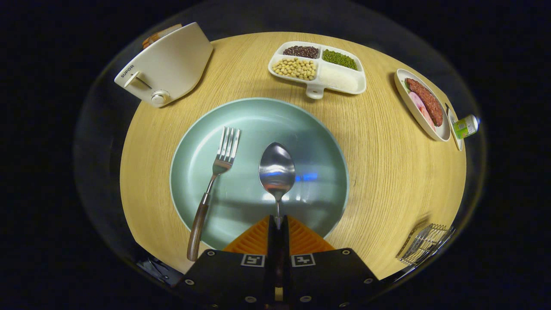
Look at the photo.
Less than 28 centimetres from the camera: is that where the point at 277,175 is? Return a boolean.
true
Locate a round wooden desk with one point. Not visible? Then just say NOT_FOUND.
388,172
